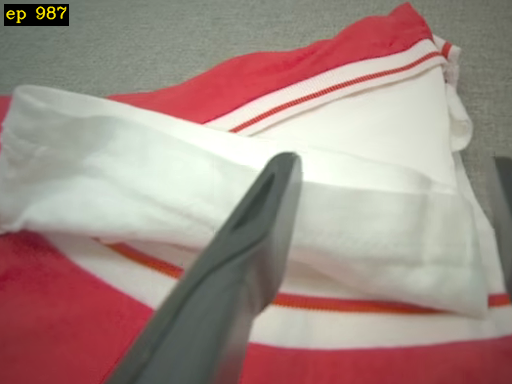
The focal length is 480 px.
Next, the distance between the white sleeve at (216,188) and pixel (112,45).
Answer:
About 0.182 meters.
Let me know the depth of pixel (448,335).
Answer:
About 0.121 meters.
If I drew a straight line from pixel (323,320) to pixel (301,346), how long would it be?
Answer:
About 0.009 meters.
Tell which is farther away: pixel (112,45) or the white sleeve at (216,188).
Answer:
Pixel (112,45).
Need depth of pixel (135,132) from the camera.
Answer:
About 0.144 meters.
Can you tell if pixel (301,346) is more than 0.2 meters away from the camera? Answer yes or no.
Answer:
No.
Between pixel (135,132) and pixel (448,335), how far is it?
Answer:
About 0.100 meters.
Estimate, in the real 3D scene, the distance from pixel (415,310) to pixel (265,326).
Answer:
About 0.041 meters.
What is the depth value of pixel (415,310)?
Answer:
About 0.127 meters.
